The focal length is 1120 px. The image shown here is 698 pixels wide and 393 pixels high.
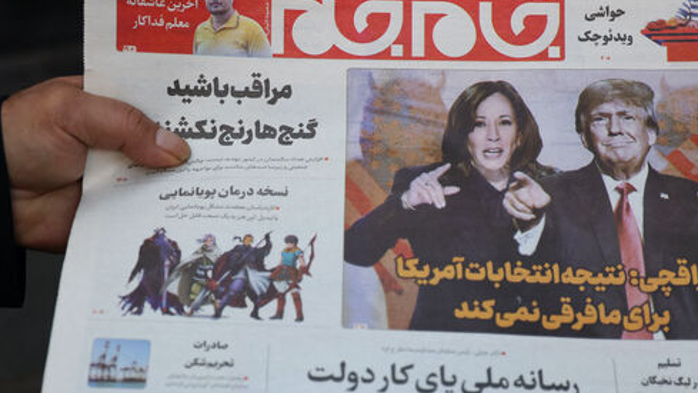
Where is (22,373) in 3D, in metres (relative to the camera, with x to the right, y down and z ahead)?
(-1.04, 0.57, 3.66)

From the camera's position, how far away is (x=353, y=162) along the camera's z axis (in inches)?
53.3

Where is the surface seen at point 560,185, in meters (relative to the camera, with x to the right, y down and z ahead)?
(0.25, -0.01, 1.34)

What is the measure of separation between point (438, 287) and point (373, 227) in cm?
11

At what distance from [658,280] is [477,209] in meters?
0.23

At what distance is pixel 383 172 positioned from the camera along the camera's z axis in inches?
53.0

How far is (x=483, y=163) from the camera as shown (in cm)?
135

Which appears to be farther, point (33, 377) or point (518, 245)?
point (33, 377)

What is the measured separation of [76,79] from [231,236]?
0.33 metres

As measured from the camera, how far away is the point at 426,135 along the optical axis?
1366 mm

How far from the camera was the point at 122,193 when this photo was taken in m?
1.36

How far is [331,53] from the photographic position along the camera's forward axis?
1.39m

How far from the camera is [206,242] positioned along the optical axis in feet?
4.33

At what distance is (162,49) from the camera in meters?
1.39

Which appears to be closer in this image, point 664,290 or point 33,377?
point 664,290

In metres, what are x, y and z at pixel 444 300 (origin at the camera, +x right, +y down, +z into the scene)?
(0.11, 0.12, 1.29)

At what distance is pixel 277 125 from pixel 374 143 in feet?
0.39

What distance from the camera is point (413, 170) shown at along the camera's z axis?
1.35 metres

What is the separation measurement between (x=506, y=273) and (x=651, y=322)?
177 millimetres

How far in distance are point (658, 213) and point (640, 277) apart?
0.29 ft
